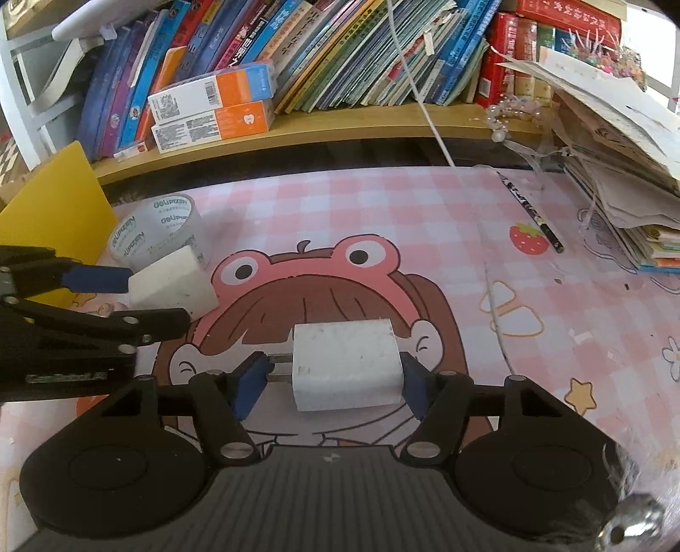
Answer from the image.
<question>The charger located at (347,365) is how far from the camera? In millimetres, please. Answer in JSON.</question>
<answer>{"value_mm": 131}</answer>
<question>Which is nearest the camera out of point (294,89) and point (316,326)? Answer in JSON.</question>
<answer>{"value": "point (316,326)"}</answer>
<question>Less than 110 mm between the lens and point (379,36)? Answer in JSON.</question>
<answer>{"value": false}</answer>
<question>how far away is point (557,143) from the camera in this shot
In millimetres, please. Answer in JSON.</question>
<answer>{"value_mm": 282}</answer>
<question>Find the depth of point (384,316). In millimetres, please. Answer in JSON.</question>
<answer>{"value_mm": 196}</answer>
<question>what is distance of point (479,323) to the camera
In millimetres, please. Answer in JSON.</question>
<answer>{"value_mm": 184}</answer>
